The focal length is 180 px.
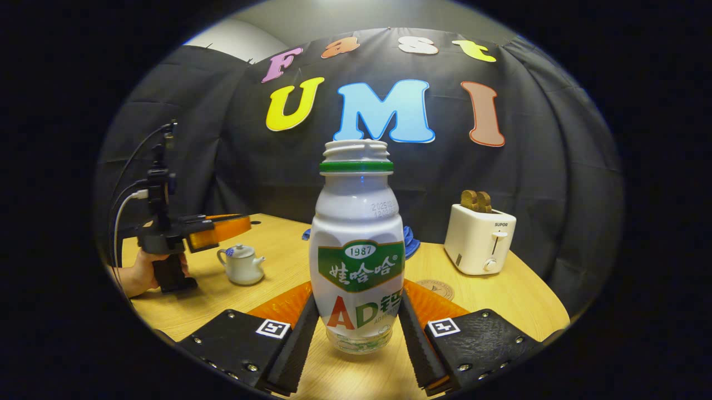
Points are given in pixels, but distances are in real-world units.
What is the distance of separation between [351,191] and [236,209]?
0.947 metres

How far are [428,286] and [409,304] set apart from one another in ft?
0.900

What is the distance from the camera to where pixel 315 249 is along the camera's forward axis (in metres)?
0.082

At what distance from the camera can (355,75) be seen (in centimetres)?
55.8

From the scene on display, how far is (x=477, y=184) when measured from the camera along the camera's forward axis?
1.608 ft

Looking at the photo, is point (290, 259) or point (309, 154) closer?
point (290, 259)

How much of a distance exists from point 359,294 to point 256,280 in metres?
0.309

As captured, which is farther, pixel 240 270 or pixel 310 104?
pixel 310 104

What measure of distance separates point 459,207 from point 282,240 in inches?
21.68

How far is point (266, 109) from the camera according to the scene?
28.14 inches

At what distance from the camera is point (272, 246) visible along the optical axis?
48.0cm

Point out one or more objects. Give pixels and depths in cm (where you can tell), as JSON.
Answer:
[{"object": "white toaster", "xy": [481, 241], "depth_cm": 29.8}, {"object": "small white teapot", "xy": [242, 265], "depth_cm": 26.2}, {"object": "wooden table", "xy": [278, 250], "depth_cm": 46.2}, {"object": "round brown coaster", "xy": [435, 289]}]

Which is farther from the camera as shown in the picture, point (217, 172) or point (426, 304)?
point (217, 172)

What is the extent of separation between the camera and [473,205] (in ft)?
1.212

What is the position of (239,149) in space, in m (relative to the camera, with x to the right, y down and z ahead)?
(-0.645, -0.344, 0.770)

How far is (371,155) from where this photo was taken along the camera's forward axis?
77 millimetres

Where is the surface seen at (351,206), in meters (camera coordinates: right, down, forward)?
(-0.003, 0.001, 0.076)

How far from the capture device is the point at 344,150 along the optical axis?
0.252ft
